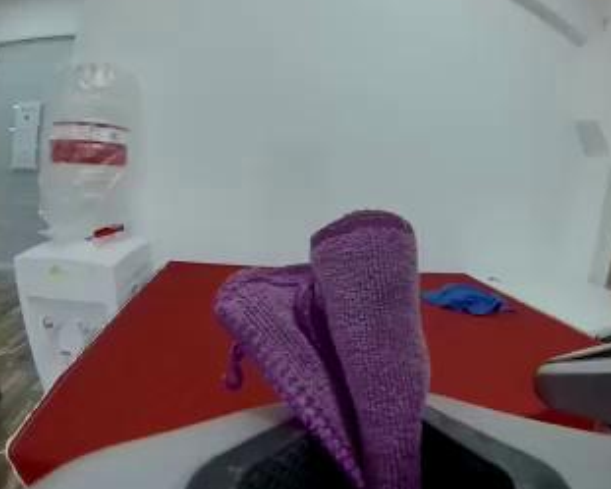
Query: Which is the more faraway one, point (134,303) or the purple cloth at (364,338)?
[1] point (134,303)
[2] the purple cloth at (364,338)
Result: 1
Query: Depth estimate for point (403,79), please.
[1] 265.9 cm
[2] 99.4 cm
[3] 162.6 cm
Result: 2
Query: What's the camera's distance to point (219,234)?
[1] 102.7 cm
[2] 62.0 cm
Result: 1
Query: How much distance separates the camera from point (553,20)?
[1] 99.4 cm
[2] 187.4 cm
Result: 1
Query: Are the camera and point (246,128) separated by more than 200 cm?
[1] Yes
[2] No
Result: 2
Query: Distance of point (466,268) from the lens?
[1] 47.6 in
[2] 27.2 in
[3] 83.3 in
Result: 1
